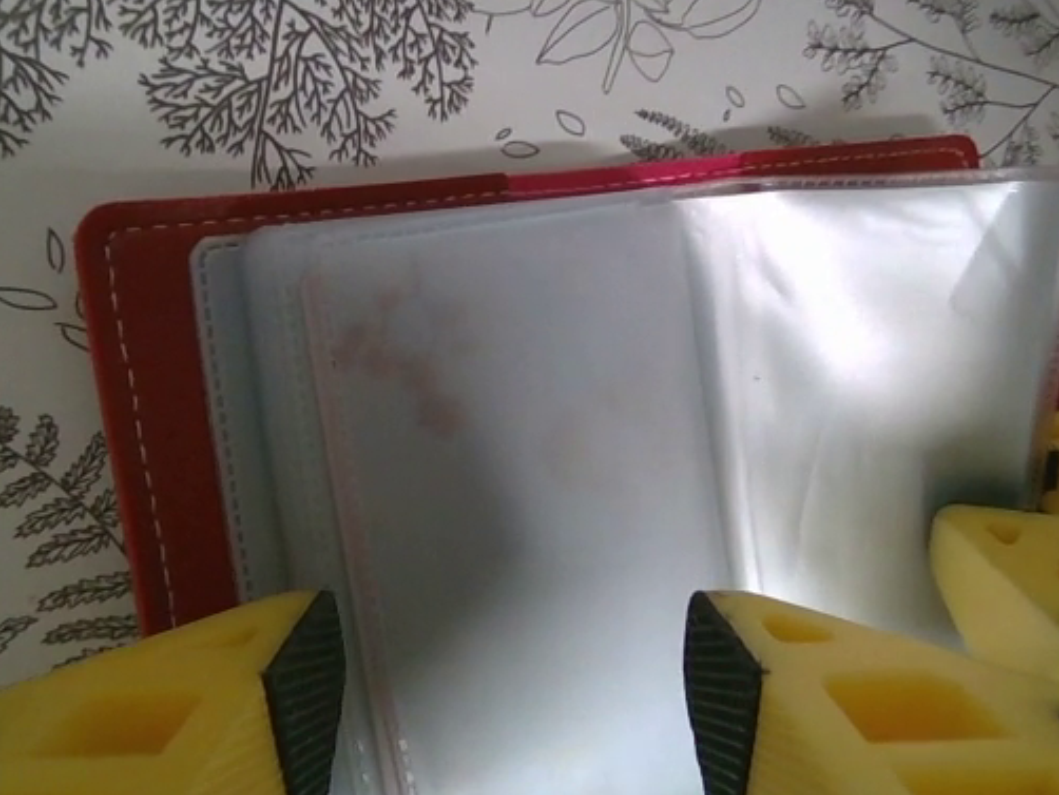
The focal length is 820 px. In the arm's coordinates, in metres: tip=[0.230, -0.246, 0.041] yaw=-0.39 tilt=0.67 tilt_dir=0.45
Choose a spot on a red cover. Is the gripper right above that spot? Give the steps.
Red cover: pixel (133, 247)
Going straight down, the gripper lands at: (462, 597)
Error right in the picture ~ -0.039 m
Error up in the picture ~ 0.045 m
Picture right, in the arm's axes = (cos(yaw), sin(yaw)) = (cos(-0.39), sin(-0.39)) = (0.925, -0.380)
Picture up, in the arm's axes = (-sin(yaw), cos(yaw)) = (0.380, 0.925)
Move = error right * picture right + error up * picture up = -0.039 * (0.925, -0.380) + 0.045 * (0.380, 0.925) = (-0.019, 0.056) m
Target = tip + move = (0.230, -0.246) + (-0.019, 0.056) = (0.211, -0.190) m
Distance to move = sqrt((-0.019)**2 + 0.056**2) = 0.059 m
Lined up (within 0.02 m)? 0.059 >= 0.02, so no
